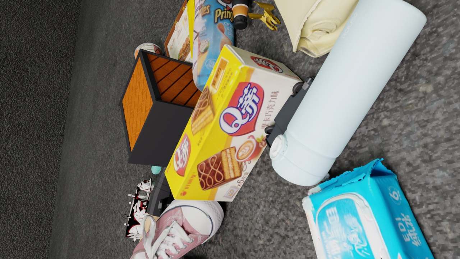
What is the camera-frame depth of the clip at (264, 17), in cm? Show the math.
Opposite edges: (248, 13), (276, 29)
Real span parallel to the image plane ≈ 5.1 cm
Span in pixels = sqrt((276 - 248)^2 + (29 - 13)^2) = 32 px
Focal length ≈ 330 px
Depth = focal length * real span / span in pixels = 330 * 5.1 / 32 = 52.6 cm
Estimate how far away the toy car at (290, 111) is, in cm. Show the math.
Opposite edges: (313, 76), (267, 145)
Real span parallel to the image plane ≈ 10.7 cm
Span in pixels = sqrt((313 - 267)^2 + (145 - 76)^2) = 83 px
Depth = focal length * real span / span in pixels = 330 * 10.7 / 83 = 42.5 cm
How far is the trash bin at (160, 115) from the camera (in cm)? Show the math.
Opposite edges: (174, 59), (135, 164)
Real span parallel to the image plane ≈ 21.9 cm
Span in pixels = sqrt((174 - 135)^2 + (164 - 59)^2) = 112 px
Depth = focal length * real span / span in pixels = 330 * 21.9 / 112 = 64.5 cm
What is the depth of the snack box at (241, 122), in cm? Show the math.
Opposite edges: (266, 57), (194, 200)
Real span parallel to the image plane ≈ 23.4 cm
Span in pixels = sqrt((266 - 194)^2 + (200 - 57)^2) = 160 px
Depth = focal length * real span / span in pixels = 330 * 23.4 / 160 = 48.3 cm
